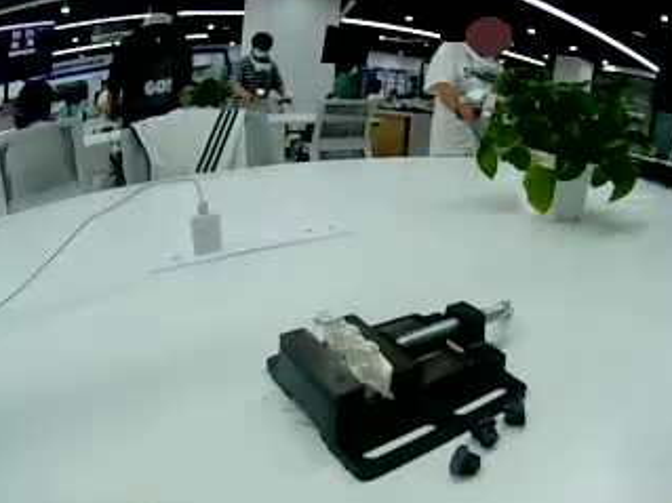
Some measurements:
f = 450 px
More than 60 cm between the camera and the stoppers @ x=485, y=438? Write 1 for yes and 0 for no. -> 0
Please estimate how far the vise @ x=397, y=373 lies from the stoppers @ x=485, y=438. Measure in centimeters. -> They're about 6.9 cm apart.
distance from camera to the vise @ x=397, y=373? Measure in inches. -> I'd say 10.0 in.
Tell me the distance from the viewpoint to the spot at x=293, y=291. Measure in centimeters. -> 46.2 cm.
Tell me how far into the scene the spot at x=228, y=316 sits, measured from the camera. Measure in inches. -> Approximately 16.2 in.
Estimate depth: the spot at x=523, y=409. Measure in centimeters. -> 26.4 cm or so.
